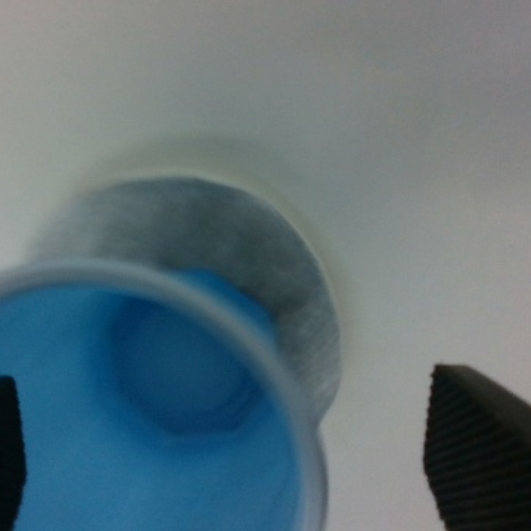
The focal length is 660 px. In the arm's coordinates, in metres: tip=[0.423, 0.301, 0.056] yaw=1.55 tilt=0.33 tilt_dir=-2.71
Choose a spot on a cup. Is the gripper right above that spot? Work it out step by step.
Cup: at (155, 368)
Where the gripper would land: (251, 384)
Offset right in the picture ≈ -0.025 m
Offset up in the picture ≈ 0.003 m
Picture right, in the arm's axes = (cos(yaw), sin(yaw)) = (cos(1.55), sin(1.55)) = (0.021, 1.000)
Picture up, in the arm's axes = (-sin(yaw), cos(yaw)) = (-1.000, 0.021)
Move = offset right * picture right + offset up * picture up = -0.025 * (0.021, 1.000) + 0.003 * (-1.000, 0.021) = (-0.004, -0.025) m
Target = tip + move = (0.423, 0.301) + (-0.004, -0.025) = (0.419, 0.276) m
Length of the move = sqrt((-0.004)^2 + (-0.025)^2) = 0.025 m
Lined up (within 0.02 m)? 0.025 >= 0.02, so no
